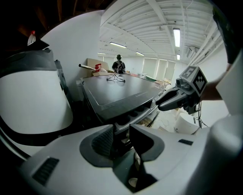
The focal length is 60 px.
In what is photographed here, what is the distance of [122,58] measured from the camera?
20.261 ft

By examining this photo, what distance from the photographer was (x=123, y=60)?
20.436 feet

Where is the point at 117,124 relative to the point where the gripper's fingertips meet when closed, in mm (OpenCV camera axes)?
(-20, 29, 48)

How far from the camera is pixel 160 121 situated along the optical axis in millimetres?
1579

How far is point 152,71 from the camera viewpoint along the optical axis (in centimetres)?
520.0

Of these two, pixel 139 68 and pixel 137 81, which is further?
pixel 139 68

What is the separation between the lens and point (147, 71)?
548.2 cm

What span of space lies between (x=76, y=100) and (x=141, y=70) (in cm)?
633.0

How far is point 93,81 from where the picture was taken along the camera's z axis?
35.8cm

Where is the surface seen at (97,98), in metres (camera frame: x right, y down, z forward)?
(-0.083, 0.005, 0.189)

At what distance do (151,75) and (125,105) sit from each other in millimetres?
6509

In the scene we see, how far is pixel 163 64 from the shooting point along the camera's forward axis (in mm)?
4394

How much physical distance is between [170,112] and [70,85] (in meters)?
3.484

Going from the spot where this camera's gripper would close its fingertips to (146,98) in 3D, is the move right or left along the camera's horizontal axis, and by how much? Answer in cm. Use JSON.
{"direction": "right", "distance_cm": 9.2}

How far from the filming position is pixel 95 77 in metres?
0.474

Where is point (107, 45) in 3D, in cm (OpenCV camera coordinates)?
(-100.5, -360.7, 309.9)

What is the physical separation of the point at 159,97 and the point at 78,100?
1.652m

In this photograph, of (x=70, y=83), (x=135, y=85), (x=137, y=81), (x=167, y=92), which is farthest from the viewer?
(x=70, y=83)

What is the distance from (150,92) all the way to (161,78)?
637.1cm

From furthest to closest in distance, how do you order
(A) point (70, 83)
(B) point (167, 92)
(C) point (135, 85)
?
(A) point (70, 83)
(C) point (135, 85)
(B) point (167, 92)

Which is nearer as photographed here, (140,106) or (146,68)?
(140,106)

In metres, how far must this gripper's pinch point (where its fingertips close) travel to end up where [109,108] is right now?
0.063

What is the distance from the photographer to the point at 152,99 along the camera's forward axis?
0.733 feet

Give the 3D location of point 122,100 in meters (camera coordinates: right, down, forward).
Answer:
(0.005, 0.014, 0.189)

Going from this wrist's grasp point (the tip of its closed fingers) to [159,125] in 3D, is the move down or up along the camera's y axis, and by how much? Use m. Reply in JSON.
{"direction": "down", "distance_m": 0.803}

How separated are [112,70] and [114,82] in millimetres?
1098

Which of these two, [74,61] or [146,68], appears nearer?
[74,61]
